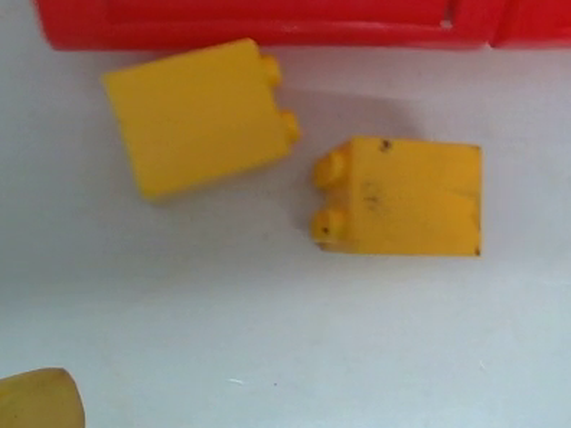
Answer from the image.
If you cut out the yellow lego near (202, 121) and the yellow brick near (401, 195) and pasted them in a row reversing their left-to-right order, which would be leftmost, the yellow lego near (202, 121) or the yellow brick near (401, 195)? the yellow brick
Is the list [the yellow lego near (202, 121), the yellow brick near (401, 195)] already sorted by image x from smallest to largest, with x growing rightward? yes
